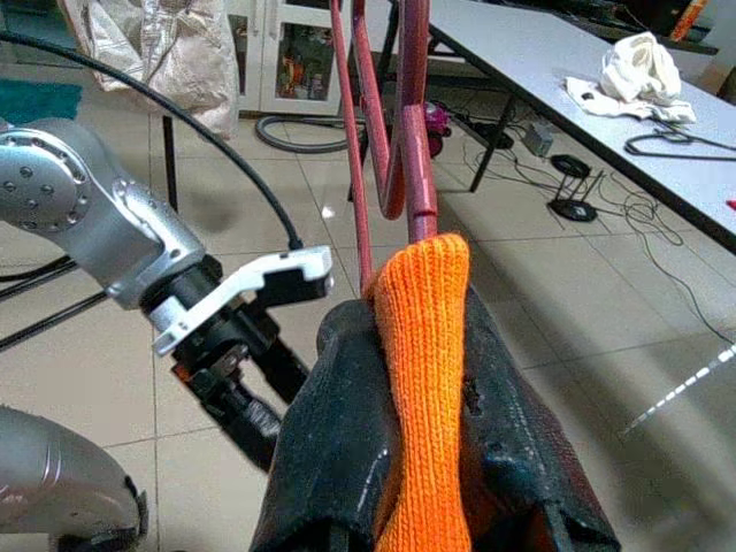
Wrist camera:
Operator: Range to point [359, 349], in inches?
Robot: ~2.8 in
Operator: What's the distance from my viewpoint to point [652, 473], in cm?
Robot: ~103.6 cm
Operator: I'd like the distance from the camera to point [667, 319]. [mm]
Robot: ~1439 mm
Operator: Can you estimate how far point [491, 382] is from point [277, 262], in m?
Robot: ~0.217 m
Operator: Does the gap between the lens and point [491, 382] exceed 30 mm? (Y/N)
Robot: Y
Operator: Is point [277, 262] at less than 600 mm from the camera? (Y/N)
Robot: Y
